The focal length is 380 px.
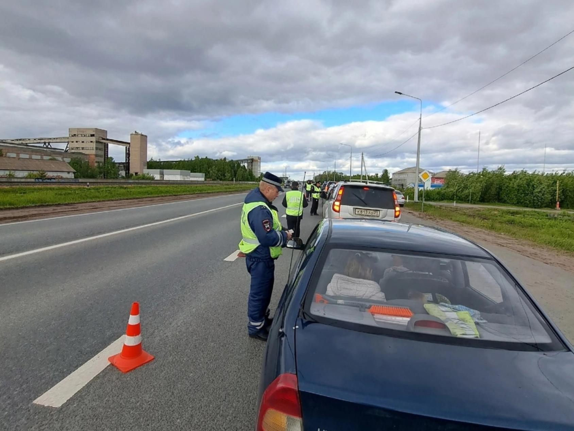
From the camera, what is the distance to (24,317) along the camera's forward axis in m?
4.36

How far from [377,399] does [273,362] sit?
55 centimetres

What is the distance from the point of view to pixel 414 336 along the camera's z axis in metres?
2.09

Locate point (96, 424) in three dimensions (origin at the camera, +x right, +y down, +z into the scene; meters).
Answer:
(-1.27, 1.39, 2.56)

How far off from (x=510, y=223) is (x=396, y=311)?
69.3 ft

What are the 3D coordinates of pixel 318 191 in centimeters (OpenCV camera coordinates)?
(155, -120, 1917)

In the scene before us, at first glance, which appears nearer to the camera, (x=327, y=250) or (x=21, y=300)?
(x=327, y=250)

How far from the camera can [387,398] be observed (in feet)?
5.22

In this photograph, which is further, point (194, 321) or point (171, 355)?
point (194, 321)

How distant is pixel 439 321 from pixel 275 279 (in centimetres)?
443

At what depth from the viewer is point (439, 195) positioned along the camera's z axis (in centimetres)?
5503

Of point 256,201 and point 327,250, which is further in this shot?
point 256,201

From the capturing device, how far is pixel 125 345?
134 inches

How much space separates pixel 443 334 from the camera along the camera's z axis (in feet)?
7.04

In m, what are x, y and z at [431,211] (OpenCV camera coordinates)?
(10.15, -0.27, 26.94)

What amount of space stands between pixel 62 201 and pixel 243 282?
18524 mm

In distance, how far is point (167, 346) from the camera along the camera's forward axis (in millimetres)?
3770

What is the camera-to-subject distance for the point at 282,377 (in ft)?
5.73

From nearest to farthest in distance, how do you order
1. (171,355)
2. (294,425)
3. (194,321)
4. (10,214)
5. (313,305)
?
(294,425)
(313,305)
(171,355)
(194,321)
(10,214)

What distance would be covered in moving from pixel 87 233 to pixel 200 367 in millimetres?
8725

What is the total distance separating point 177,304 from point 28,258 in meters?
4.25

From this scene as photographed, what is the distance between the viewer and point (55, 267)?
6707 mm

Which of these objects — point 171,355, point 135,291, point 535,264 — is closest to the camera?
point 171,355
